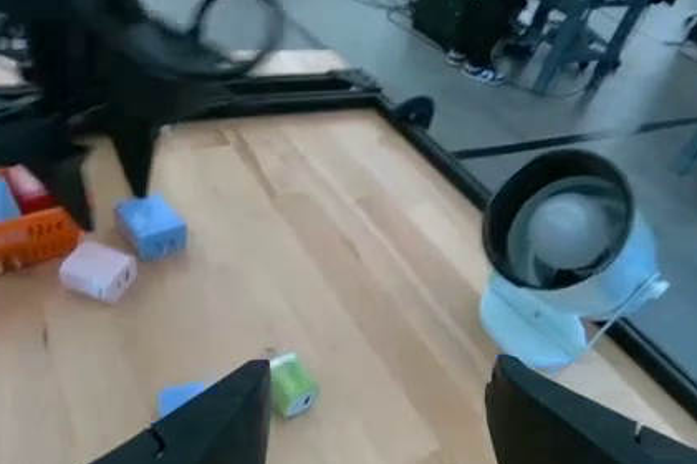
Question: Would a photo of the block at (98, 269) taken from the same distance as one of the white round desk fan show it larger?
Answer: no

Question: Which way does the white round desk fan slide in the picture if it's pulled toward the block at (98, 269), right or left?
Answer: left

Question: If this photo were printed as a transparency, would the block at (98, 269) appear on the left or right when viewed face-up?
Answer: left

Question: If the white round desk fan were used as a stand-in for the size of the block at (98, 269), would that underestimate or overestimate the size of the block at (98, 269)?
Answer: overestimate

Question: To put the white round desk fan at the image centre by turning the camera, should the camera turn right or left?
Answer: right

